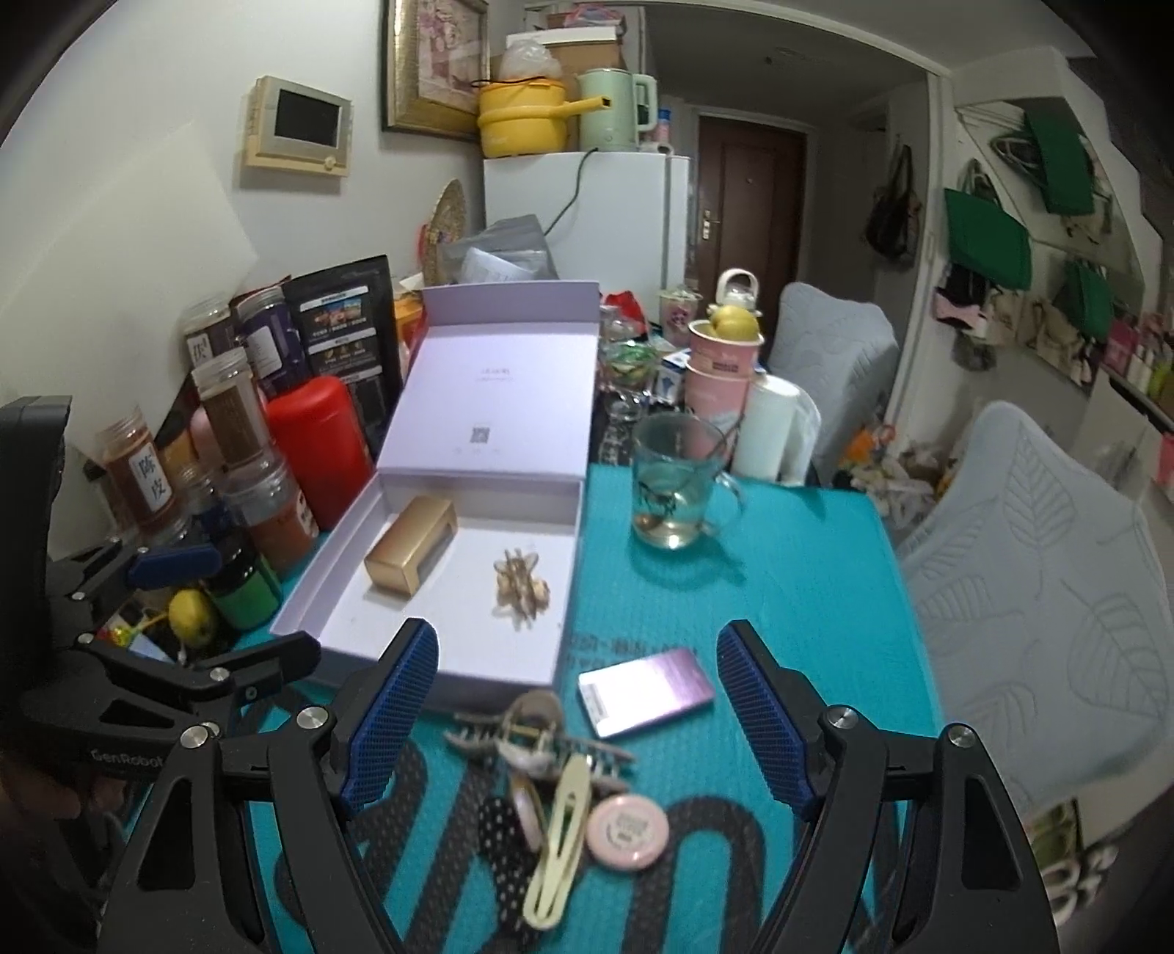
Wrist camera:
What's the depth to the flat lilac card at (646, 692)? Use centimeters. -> around 29.3 centimeters
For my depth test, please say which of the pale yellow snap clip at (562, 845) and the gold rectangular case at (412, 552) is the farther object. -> the gold rectangular case
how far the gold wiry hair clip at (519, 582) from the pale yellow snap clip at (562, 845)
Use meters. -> around 0.207 meters
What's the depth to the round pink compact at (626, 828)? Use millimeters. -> around 211 millimeters
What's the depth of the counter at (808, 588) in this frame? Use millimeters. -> around 381 millimeters
